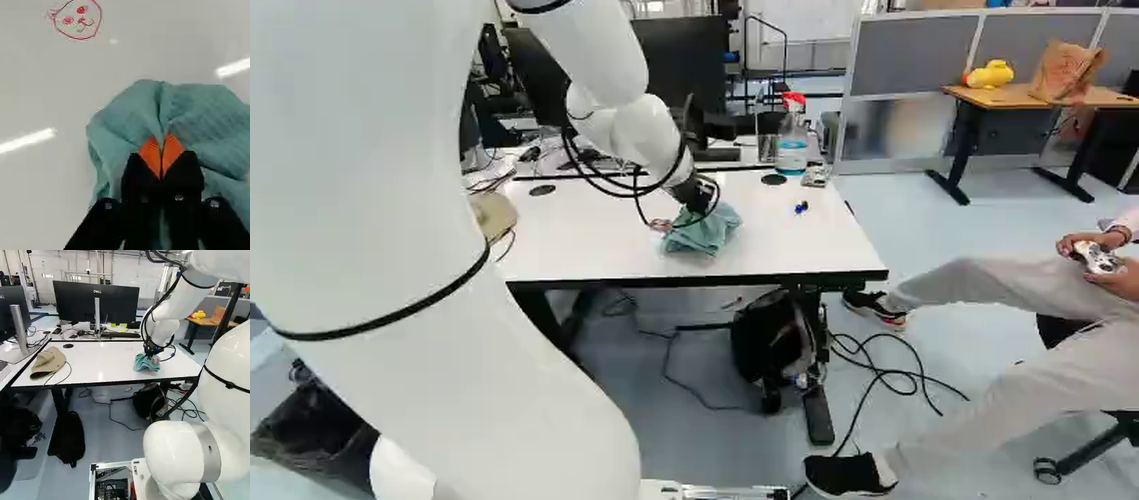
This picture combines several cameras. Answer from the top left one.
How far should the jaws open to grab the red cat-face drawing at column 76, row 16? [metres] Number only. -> 0.070
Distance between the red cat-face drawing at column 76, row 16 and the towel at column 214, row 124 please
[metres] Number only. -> 0.277
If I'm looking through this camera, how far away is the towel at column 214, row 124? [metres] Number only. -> 0.190
